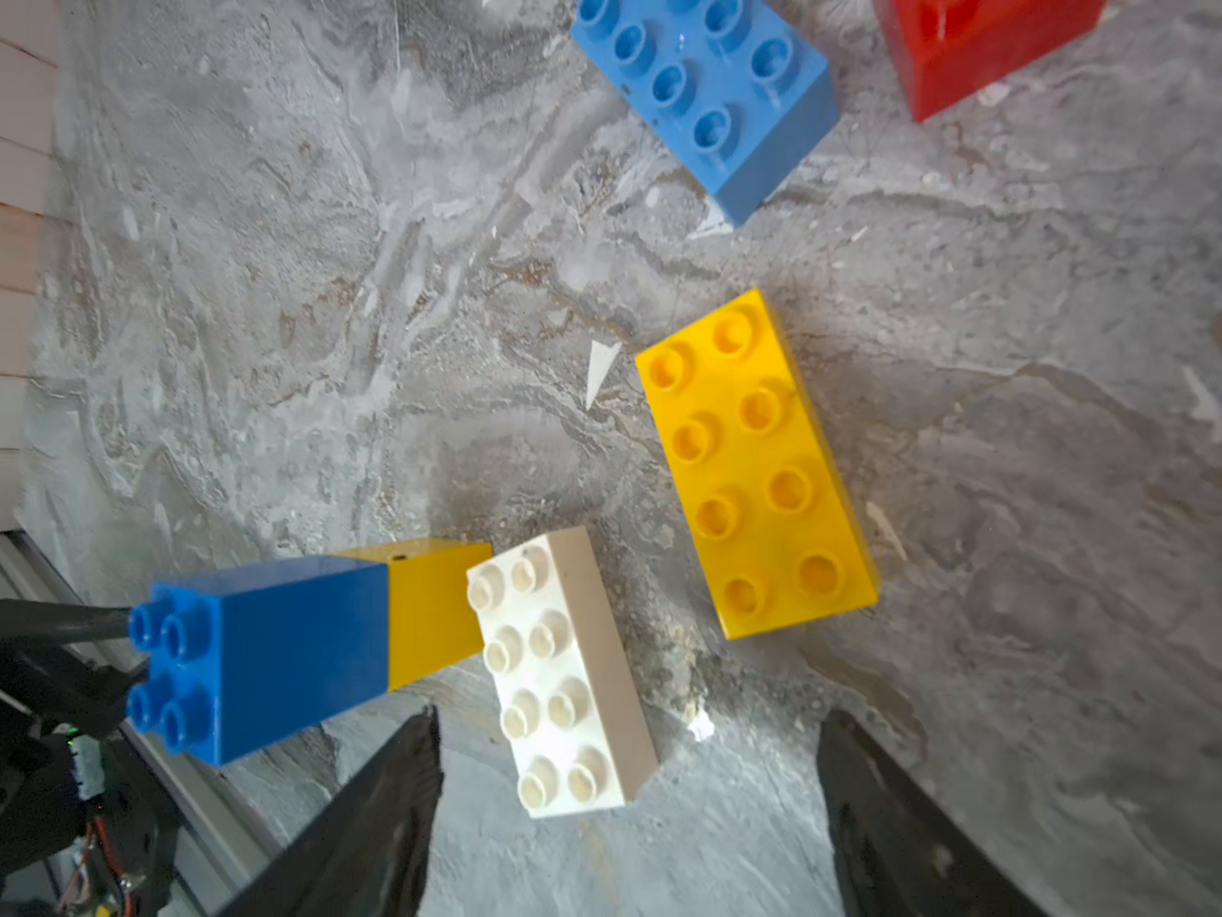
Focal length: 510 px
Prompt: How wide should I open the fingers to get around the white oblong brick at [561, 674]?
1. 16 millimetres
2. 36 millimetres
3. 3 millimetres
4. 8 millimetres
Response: 2

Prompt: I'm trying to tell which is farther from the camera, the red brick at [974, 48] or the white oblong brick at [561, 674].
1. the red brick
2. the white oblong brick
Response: 2

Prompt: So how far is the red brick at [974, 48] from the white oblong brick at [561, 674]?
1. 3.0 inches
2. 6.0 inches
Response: 2

